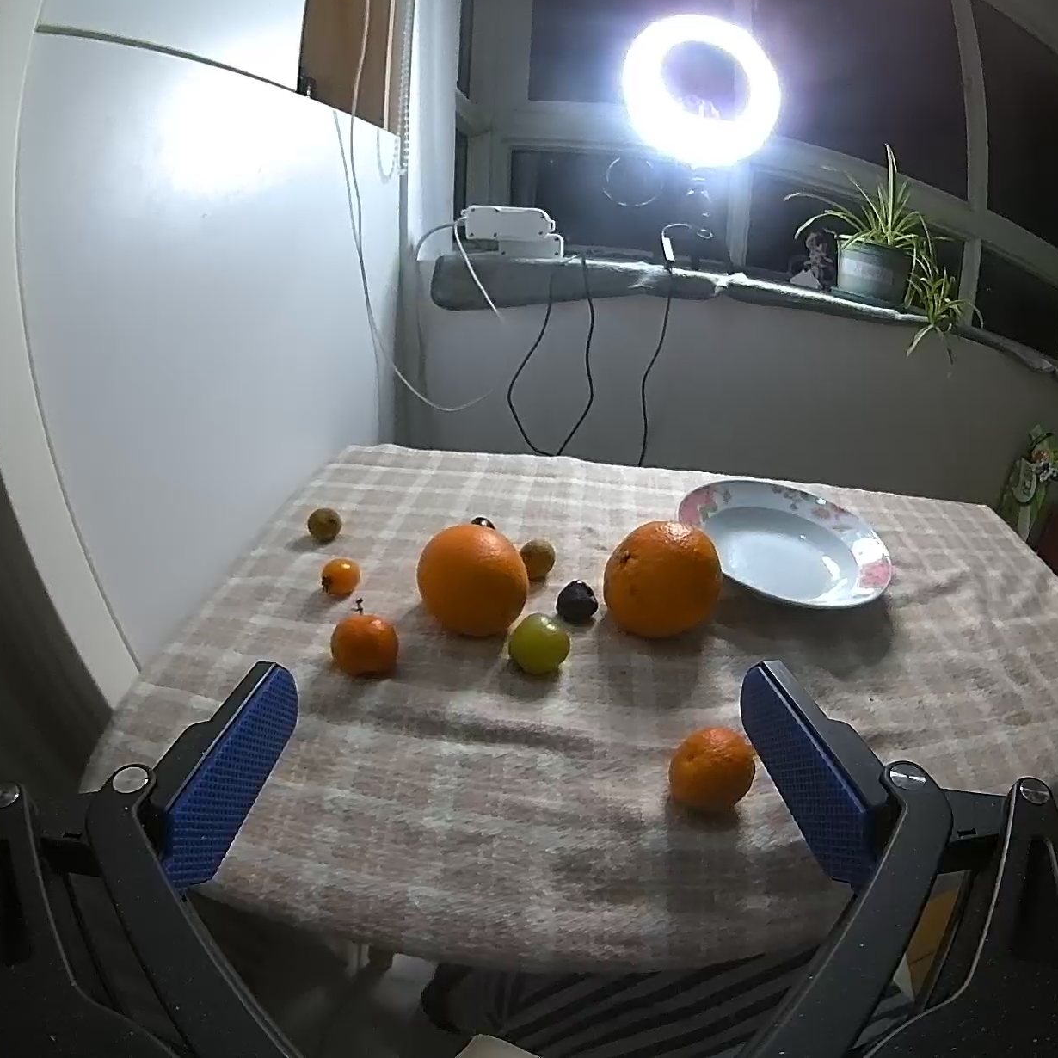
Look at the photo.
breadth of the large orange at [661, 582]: 7.0 centimeters
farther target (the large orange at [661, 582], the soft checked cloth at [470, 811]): The large orange
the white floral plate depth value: 40.0 centimeters
